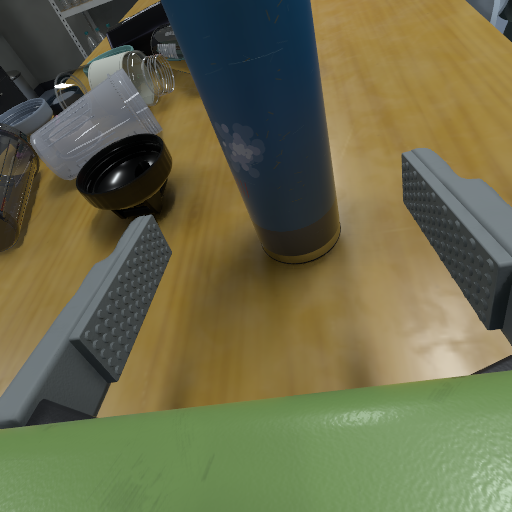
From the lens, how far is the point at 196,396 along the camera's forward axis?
0.742 ft

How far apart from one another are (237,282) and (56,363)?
192mm

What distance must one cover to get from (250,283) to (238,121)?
13.3cm

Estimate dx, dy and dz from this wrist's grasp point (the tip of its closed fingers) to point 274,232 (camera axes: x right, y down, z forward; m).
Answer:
(0.006, 0.003, 0.101)

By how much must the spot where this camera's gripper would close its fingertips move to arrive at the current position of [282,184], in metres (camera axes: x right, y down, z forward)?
(0.009, -0.024, 0.063)

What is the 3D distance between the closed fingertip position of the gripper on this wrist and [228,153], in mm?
78

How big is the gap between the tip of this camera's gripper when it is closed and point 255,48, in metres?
0.073

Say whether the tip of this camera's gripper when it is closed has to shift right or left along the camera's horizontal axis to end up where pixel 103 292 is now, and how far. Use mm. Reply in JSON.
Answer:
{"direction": "left", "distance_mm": 57}

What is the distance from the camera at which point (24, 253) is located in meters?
0.393

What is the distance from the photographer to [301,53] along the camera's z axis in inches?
6.38

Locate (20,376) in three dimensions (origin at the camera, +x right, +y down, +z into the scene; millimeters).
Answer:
(-60, 31, 86)

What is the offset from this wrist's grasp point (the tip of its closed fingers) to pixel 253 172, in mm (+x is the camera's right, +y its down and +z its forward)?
(-9, -30, 60)

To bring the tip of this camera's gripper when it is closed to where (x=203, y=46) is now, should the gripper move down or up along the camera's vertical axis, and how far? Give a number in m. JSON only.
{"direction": "up", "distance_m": 0.075}

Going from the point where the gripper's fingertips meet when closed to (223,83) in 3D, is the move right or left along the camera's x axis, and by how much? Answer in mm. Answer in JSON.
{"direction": "left", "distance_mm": 23}

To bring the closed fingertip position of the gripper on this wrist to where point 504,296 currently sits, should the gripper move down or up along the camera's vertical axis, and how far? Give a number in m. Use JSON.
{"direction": "down", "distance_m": 0.030}

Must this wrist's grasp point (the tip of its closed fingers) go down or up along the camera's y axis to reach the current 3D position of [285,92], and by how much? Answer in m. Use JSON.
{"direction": "up", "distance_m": 0.061}

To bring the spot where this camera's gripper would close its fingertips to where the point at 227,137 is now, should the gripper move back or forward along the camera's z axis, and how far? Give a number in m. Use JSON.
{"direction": "forward", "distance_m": 0.048}

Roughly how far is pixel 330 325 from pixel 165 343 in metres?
0.126

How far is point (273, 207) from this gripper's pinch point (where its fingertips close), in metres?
0.081

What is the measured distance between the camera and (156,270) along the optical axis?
5.57 inches
